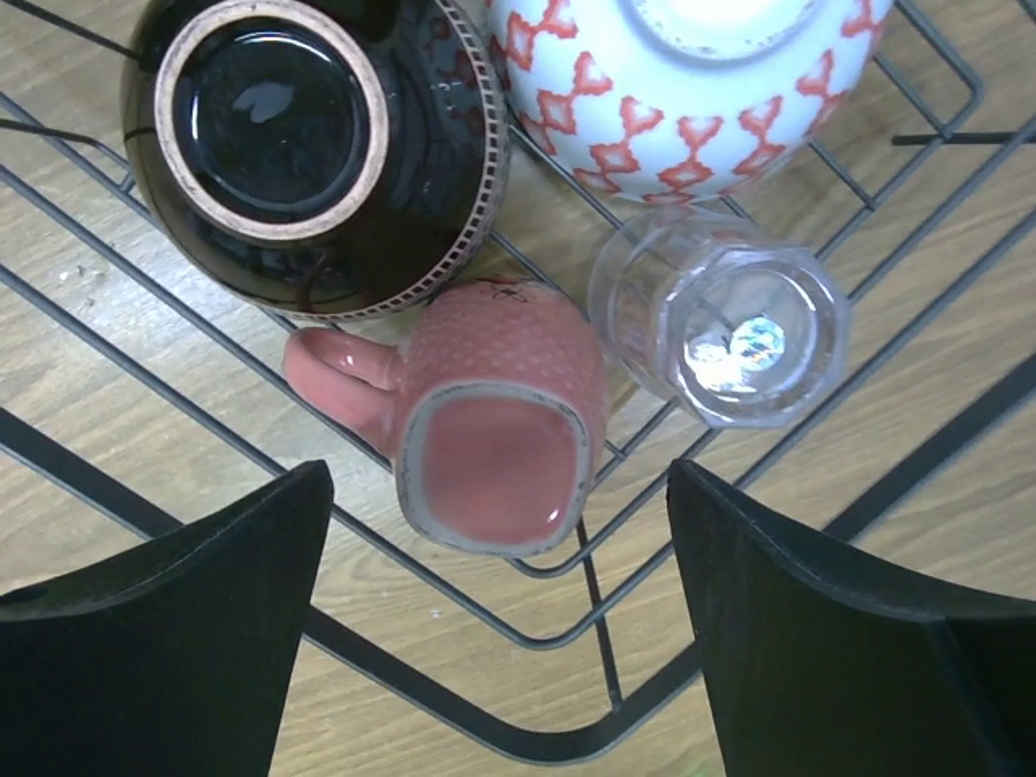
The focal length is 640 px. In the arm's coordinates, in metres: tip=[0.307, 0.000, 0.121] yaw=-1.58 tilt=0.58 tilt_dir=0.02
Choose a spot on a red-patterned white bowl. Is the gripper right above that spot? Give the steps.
Red-patterned white bowl: at (696, 83)
Where the gripper would land: (496, 475)
Error right in the picture ≈ 0.050 m
Error up in the picture ≈ 0.088 m
Picture right, in the arm's axes = (cos(yaw), sin(yaw)) = (cos(-1.58), sin(-1.58)) = (-0.009, -1.000)
Picture up, in the arm's axes = (-sin(yaw), cos(yaw)) = (1.000, -0.009)
Move = error right × picture right + error up × picture up = 0.050 × (-0.009, -1.000) + 0.088 × (1.000, -0.009) = (0.088, -0.051) m
Goal = tip + move = (0.307, 0.000) + (0.088, -0.051) = (0.395, -0.051) m
Length of the move = √(0.088² + (-0.051)²) = 0.102 m
Lined up (within 0.02 m)? 0.102 ≥ 0.02, so no
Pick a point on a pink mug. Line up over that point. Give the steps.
Pink mug: at (488, 442)
Where the gripper would land: (496, 475)
Error right in the picture ≈ -0.001 m
Error up in the picture ≈ 0.010 m
Picture right, in the arm's axes = (cos(yaw), sin(yaw)) = (cos(-1.58), sin(-1.58)) = (-0.009, -1.000)
Picture up, in the arm's axes = (-sin(yaw), cos(yaw)) = (1.000, -0.009)
Move = error right × picture right + error up × picture up = -0.001 × (-0.009, -1.000) + 0.010 × (1.000, -0.009) = (0.010, 0.001) m
Goal = tip + move = (0.307, 0.000) + (0.010, 0.001) = (0.317, 0.001) m
Length of the move = √(0.010² + 0.001²) = 0.010 m
Lined up to begin with (within 0.02 m)? 0.010 < 0.02, so yes
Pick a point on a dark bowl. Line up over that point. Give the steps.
Dark bowl: at (309, 146)
Where the gripper would land: (496, 475)
Error right in the picture ≈ -0.043 m
Error up in the picture ≈ 0.075 m
Picture right, in the arm's axes = (cos(yaw), sin(yaw)) = (cos(-1.58), sin(-1.58)) = (-0.009, -1.000)
Picture up, in the arm's axes = (-sin(yaw), cos(yaw)) = (1.000, -0.009)
Move = error right × picture right + error up × picture up = -0.043 × (-0.009, -1.000) + 0.075 × (1.000, -0.009) = (0.075, 0.042) m
Goal = tip + move = (0.307, 0.000) + (0.075, 0.042) = (0.382, 0.042) m
Length of the move = √(0.075² + 0.042²) = 0.086 m
Lined up to begin with (within 0.02 m)? 0.086 ≥ 0.02, so no
